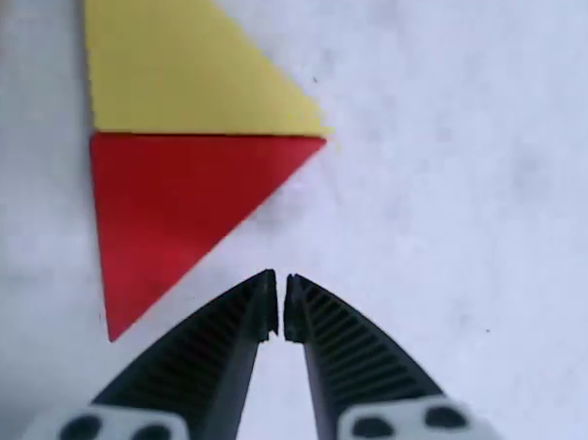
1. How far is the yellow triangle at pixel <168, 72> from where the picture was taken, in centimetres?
~12.7 centimetres
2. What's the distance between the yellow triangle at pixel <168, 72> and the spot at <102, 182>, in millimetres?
~39 millimetres
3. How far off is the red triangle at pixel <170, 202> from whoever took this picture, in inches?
~5.4 inches
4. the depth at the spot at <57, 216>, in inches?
~5.5 inches
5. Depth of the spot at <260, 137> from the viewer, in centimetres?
~13.4 centimetres
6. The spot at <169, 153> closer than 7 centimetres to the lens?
No
